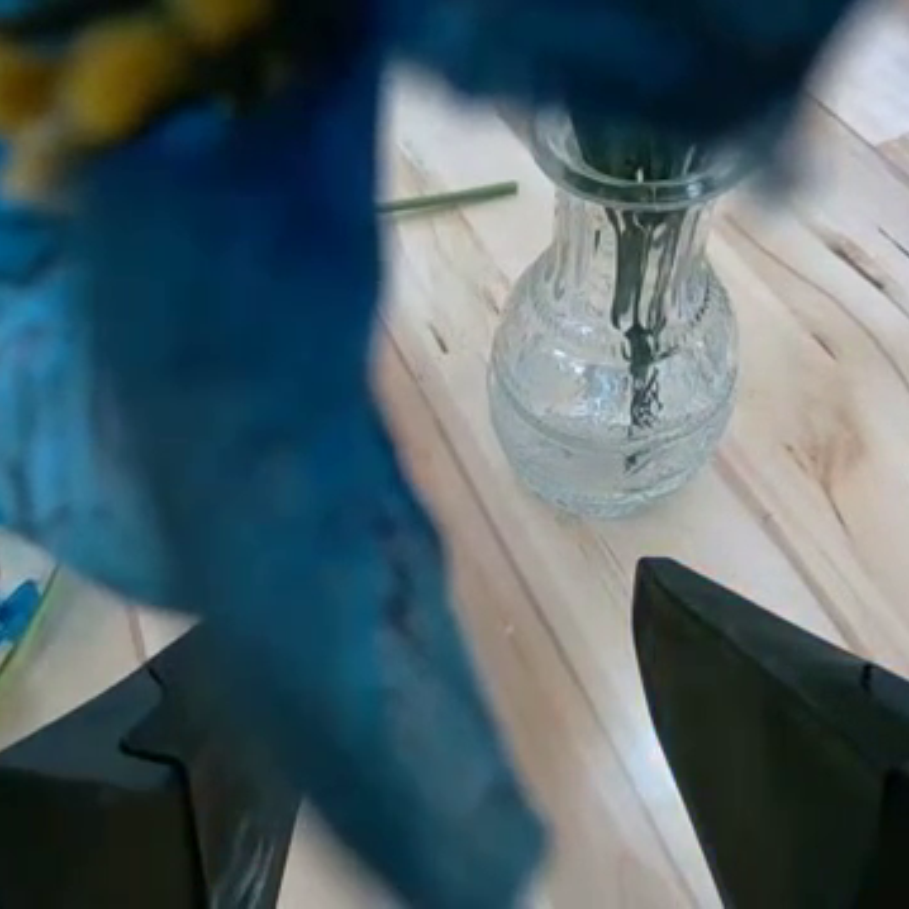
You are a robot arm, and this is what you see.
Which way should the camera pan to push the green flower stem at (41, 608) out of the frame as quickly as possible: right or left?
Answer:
right
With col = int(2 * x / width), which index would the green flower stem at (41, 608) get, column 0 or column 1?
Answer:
column 0
